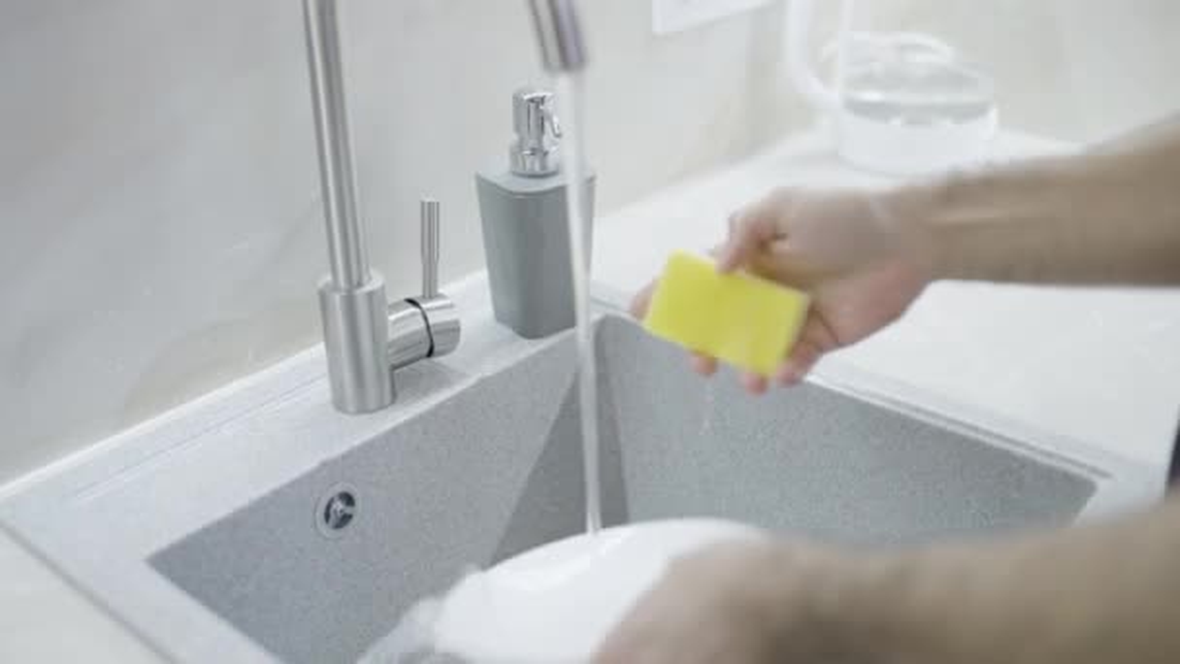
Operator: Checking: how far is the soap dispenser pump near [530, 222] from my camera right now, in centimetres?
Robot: 148.9
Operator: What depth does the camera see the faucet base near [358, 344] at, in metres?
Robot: 1.411
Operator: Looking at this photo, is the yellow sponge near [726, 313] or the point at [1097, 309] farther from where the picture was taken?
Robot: point at [1097, 309]
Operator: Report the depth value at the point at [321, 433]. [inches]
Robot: 56.0
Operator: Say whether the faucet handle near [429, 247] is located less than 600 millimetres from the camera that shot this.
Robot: no
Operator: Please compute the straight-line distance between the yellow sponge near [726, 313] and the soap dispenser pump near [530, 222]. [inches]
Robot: 8.6
